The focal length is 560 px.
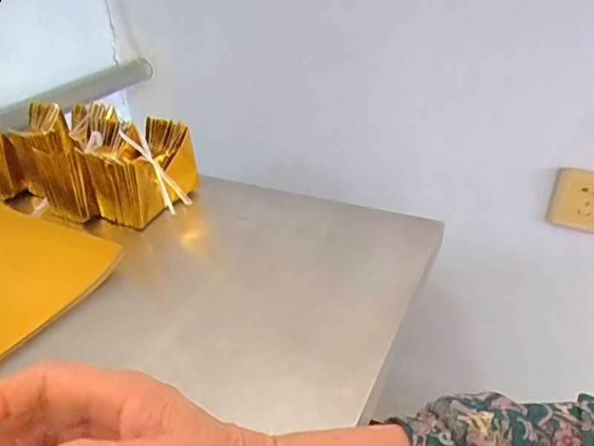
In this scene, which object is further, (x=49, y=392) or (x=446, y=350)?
(x=446, y=350)

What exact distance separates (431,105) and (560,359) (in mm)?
543

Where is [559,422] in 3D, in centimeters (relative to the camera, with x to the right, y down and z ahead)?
(14.7, 11.2, 31.0)

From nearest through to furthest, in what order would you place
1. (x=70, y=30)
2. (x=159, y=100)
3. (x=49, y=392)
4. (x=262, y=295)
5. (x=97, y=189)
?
(x=49, y=392)
(x=262, y=295)
(x=97, y=189)
(x=70, y=30)
(x=159, y=100)

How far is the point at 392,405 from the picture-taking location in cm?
106.8

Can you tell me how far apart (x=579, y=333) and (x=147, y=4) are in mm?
849

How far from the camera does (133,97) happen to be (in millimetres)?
990

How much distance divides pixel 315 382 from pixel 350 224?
7.42 inches

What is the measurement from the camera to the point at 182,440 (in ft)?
0.822

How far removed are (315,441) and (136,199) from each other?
0.334m

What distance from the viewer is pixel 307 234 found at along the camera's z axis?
0.542 meters

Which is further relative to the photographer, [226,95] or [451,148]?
[226,95]

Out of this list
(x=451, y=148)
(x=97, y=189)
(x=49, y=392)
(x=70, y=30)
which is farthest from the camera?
(x=70, y=30)

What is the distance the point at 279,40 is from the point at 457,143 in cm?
26.6

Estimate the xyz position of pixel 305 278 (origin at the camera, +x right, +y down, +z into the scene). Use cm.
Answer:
(0.8, 4.9, 49.1)

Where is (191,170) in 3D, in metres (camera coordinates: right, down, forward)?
(-0.115, -0.057, 0.618)

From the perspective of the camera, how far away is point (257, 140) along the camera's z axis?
0.973 m

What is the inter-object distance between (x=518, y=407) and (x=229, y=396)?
187 millimetres

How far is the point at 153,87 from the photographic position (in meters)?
0.962

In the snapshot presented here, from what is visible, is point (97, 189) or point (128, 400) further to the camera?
point (97, 189)

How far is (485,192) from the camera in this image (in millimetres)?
812

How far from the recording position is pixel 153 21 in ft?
2.807

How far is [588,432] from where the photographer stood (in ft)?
0.990
